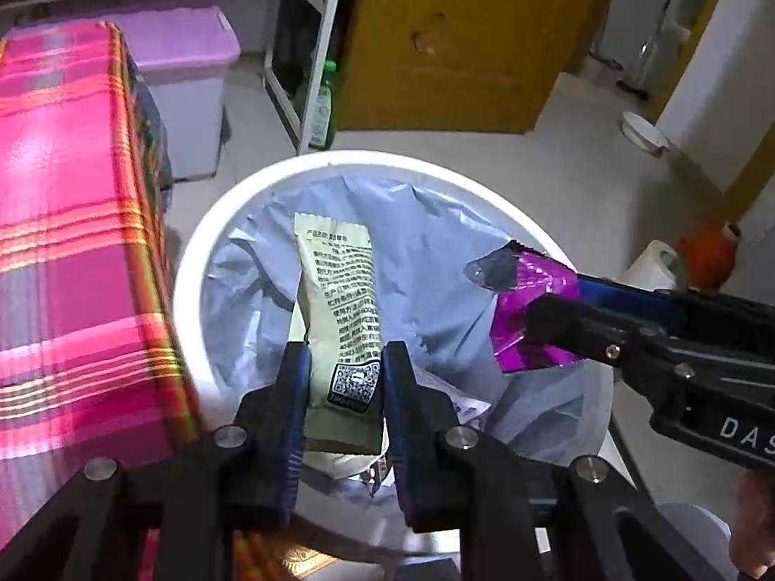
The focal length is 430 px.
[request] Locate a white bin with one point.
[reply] (213, 243)
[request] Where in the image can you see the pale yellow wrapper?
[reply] (336, 285)
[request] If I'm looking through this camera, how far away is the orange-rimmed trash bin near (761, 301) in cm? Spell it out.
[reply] No orange-rimmed trash bin in this image
